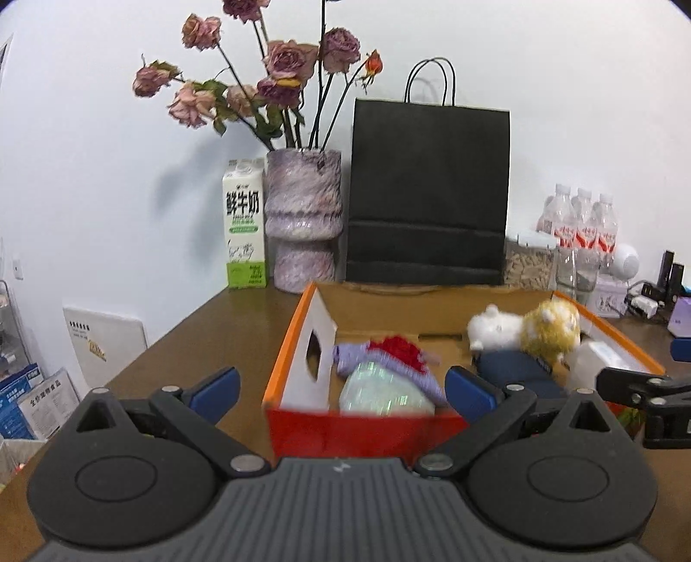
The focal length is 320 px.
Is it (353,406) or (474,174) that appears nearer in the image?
(353,406)

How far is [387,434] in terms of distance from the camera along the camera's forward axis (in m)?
0.172

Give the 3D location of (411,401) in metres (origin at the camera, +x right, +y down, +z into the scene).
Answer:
(0.047, 0.078, 0.212)

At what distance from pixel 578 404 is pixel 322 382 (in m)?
0.227

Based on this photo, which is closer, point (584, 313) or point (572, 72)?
point (584, 313)

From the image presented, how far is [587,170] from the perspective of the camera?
1.681ft

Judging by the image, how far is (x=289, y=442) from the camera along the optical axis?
0.179 metres

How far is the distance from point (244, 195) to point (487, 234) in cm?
41.8

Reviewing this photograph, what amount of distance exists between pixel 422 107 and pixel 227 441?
0.523 metres

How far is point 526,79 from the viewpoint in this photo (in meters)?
0.475

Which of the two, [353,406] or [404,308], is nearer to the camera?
[353,406]

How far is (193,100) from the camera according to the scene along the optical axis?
36.2 centimetres

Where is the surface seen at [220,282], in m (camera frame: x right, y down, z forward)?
(-0.282, -0.016, 0.707)

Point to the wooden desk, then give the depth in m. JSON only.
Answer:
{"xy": [207, 329], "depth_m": 0.422}

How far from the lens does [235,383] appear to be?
139mm

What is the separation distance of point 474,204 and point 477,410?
1.426 feet

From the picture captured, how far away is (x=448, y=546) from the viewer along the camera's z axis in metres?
0.036

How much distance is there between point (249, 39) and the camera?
1.704 ft
